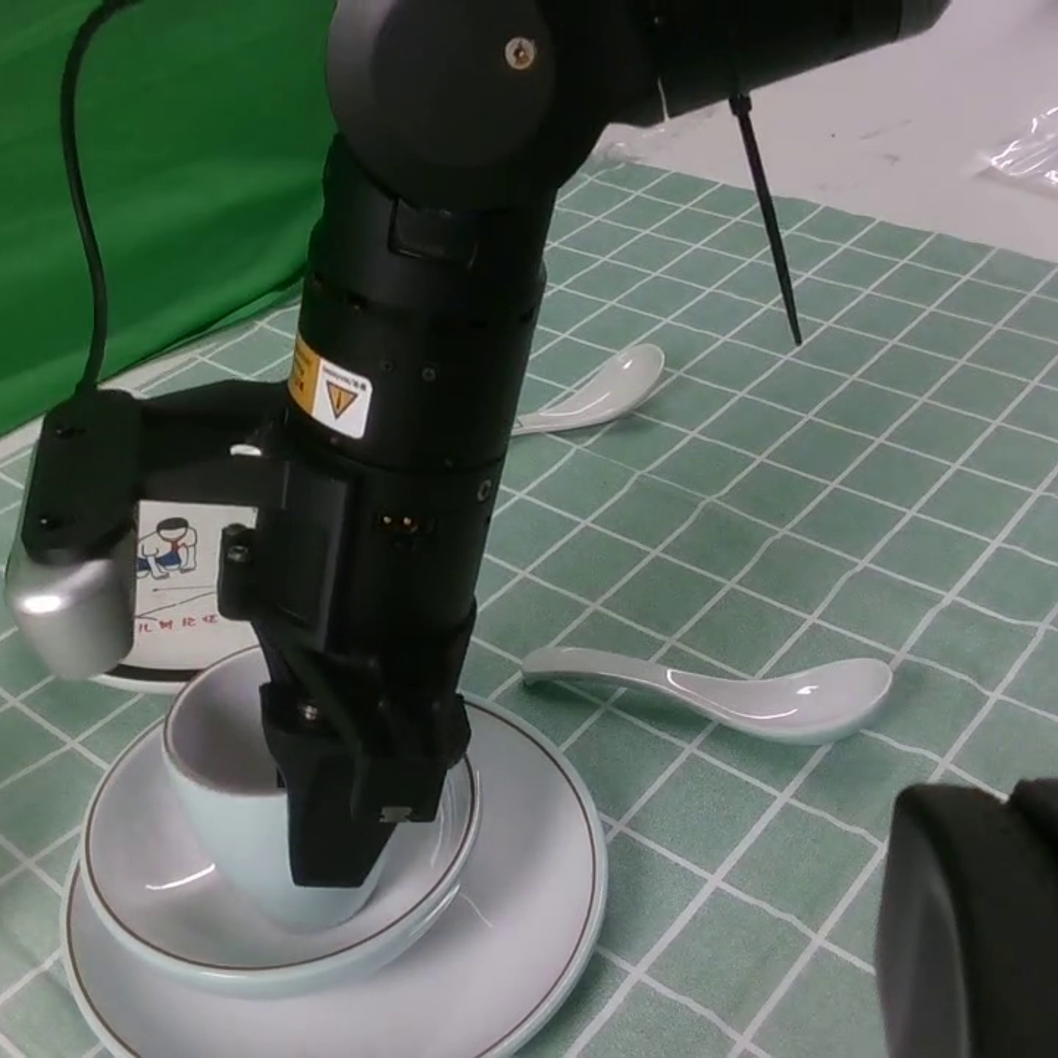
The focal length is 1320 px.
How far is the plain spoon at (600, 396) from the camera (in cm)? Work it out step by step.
Actual span ≈ 7.2 cm
Endpoints: (548, 431), (663, 356)
Span in pixels = √((663 - 548)² + (431 - 356)²) = 137 px
Depth = focal length · actual span / span in pixels = 1320 · 7.2 / 137 = 69.4 cm
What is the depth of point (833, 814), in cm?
48.1
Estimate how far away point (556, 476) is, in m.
0.665
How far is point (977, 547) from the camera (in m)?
0.604
